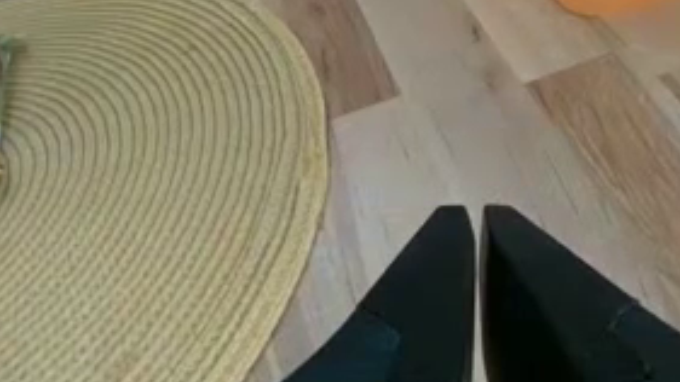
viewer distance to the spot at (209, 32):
379mm.
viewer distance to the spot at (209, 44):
372mm.
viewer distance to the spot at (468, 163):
269mm.
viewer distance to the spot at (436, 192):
264mm.
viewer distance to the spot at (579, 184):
248mm.
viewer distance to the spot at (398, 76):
315mm.
